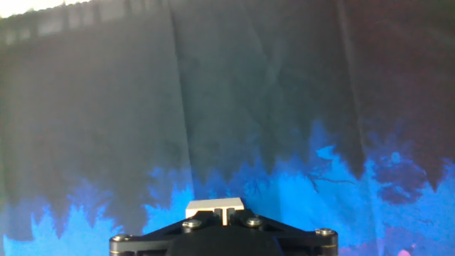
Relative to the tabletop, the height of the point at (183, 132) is 0.00m.
